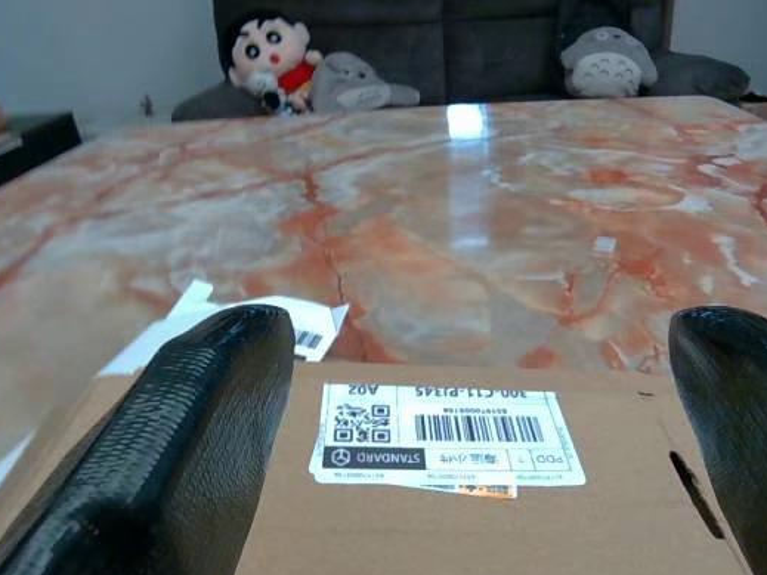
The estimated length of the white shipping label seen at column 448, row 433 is 96 mm.
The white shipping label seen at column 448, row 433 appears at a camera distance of 224 mm.
